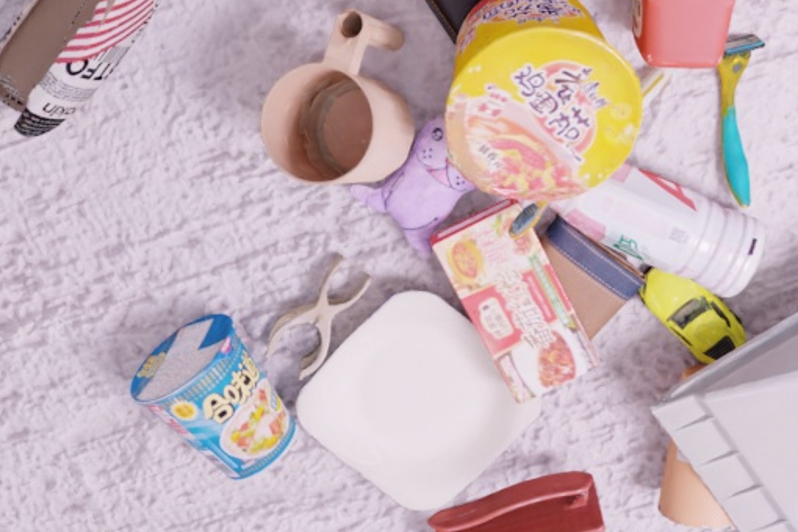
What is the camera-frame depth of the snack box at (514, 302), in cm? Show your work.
Edge pixels: (473, 216), (557, 389)
True size across the line of sight ~ 14.9 cm
Apparent size = sqrt((557 - 473)**2 + (389 - 216)**2) = 192 px
Focal length ~ 1440 px
Distance = focal length * true size / apparent size = 1440 * 14.9 / 192 = 111.8 cm
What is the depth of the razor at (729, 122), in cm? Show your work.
Edge pixels: (753, 34), (739, 206)
True size across the line of sight ~ 13.3 cm
Apparent size = sqrt((753 - 739)**2 + (206 - 34)**2) = 173 px
Distance = focal length * true size / apparent size = 1440 * 13.3 / 173 = 110.7 cm
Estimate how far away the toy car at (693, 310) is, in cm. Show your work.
Edge pixels: (651, 268), (730, 351)
True size across the line of sight ~ 9.3 cm
Apparent size = sqrt((730 - 651)**2 + (351 - 268)**2) = 115 px
Distance = focal length * true size / apparent size = 1440 * 9.3 / 115 = 116.5 cm
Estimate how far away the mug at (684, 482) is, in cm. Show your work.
Edge pixels: (668, 441), (731, 528)
True size across the line of sight ~ 8.8 cm
Apparent size = sqrt((731 - 668)**2 + (528 - 441)**2) = 107 px
Distance = focal length * true size / apparent size = 1440 * 8.8 / 107 = 118.4 cm
